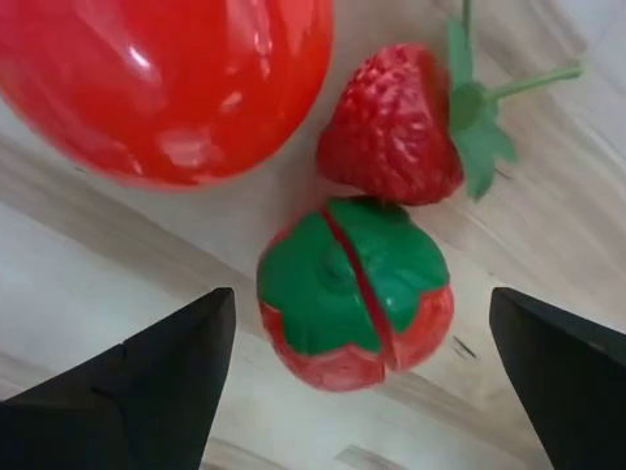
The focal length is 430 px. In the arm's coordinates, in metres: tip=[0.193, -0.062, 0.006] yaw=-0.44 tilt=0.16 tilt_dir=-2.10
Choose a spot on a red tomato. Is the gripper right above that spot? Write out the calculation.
Red tomato: at (357, 313)
Going straight down, the gripper lands at: (374, 306)
Offset right in the picture ≈ -0.006 m
Offset up in the picture ≈ 0.015 m
Picture right, in the arm's axes = (cos(yaw), sin(yaw)) = (cos(-0.44), sin(-0.44)) = (0.905, -0.426)
Picture up, in the arm's axes = (-sin(yaw), cos(yaw)) = (0.426, 0.905)
Move = offset right × picture right + offset up × picture up = -0.006 × (0.905, -0.426) + 0.015 × (0.426, 0.905) = (0.001, 0.016) m
Target = tip + move = (0.193, -0.062) + (0.001, 0.016) = (0.194, -0.046) m
Length of the move = √(0.001² + 0.016²) = 0.016 m
Lined up (within 0.02 m)? 0.016 < 0.02, so yes
